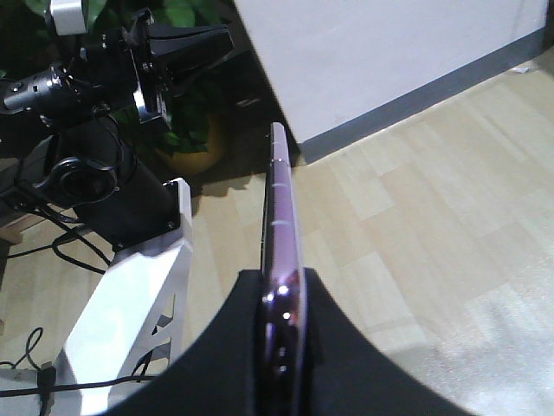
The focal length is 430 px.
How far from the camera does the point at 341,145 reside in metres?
1.556

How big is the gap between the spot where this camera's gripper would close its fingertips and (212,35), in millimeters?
323

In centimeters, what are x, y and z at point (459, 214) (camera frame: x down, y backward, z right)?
(5.6, -126.0, 53.6)

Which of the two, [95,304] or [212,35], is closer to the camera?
[212,35]

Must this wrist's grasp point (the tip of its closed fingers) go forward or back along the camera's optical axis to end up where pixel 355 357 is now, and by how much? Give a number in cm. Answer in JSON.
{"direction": "back", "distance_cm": 4.5}

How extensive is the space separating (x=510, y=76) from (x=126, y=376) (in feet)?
5.103

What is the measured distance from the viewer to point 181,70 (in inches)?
15.63

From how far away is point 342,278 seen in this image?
1262 mm

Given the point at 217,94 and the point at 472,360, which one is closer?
the point at 472,360

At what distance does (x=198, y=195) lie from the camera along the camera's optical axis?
1685mm

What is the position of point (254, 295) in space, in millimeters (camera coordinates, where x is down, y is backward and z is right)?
(23, -98, -5)

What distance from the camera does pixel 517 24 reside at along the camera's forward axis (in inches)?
54.76

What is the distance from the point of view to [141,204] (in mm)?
511

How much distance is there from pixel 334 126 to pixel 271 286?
142.9 cm

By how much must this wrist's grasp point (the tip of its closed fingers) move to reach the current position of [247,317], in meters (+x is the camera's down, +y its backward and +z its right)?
(-0.005, 0.032, -0.006)

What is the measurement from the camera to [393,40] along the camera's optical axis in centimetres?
130.8

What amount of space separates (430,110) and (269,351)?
158.8 centimetres

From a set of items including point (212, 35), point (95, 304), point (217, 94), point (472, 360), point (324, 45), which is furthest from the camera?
point (217, 94)

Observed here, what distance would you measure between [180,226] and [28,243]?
166.1 centimetres

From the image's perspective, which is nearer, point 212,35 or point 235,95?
point 212,35

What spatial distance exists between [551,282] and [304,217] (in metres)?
0.705

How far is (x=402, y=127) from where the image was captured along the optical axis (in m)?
1.531

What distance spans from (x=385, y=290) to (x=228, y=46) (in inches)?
37.77

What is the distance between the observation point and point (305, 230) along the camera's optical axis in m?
1.379

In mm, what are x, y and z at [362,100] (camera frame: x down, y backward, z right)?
(-320, -1438, 288)

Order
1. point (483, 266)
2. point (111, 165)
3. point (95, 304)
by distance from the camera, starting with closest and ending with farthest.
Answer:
1. point (111, 165)
2. point (95, 304)
3. point (483, 266)

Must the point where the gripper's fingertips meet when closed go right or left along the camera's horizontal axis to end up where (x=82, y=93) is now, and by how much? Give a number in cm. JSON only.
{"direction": "left", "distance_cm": 17.2}
